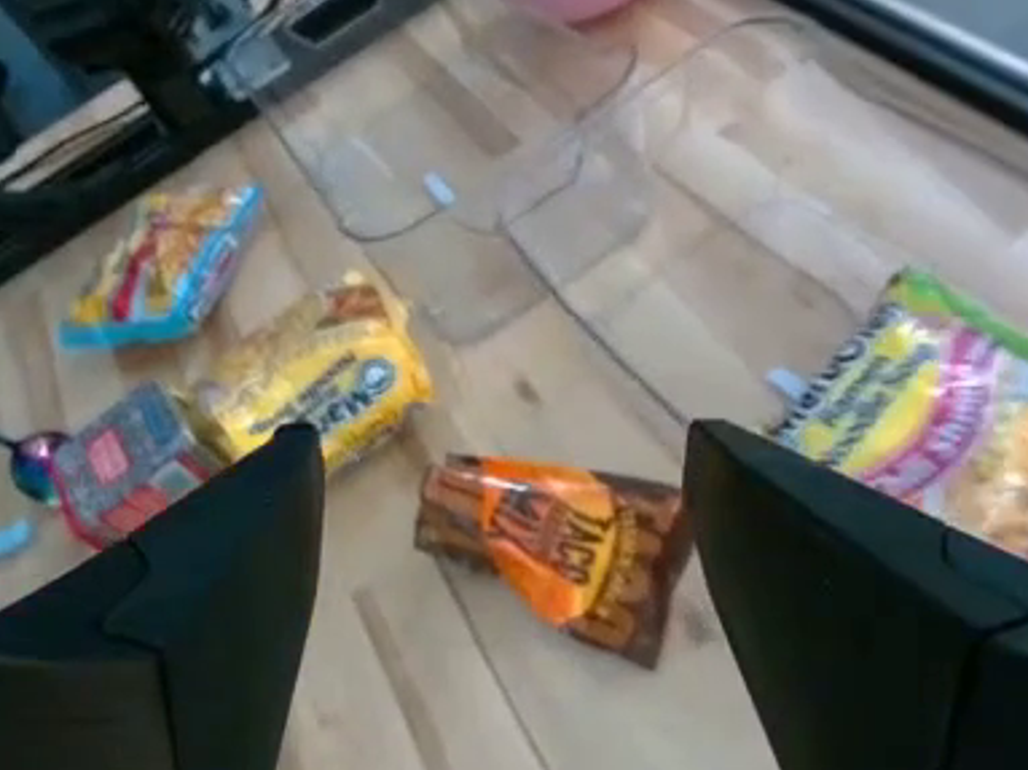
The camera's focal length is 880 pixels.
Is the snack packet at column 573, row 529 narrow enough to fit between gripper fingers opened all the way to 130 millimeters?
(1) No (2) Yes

2

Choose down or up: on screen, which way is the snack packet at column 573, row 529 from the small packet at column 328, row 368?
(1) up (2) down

2

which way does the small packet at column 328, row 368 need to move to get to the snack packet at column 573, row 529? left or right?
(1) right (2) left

1

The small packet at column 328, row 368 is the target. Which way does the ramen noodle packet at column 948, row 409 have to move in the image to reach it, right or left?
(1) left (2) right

1

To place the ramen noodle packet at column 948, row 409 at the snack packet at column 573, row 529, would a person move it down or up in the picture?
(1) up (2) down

2

